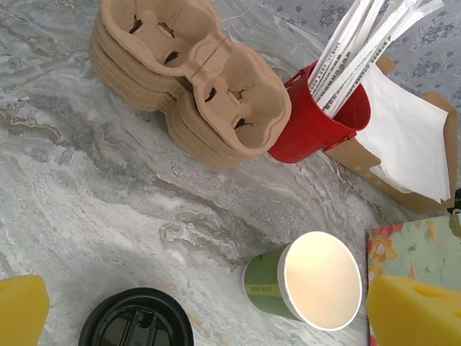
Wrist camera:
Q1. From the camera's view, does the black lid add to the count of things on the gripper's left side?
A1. yes

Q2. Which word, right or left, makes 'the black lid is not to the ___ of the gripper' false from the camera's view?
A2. left

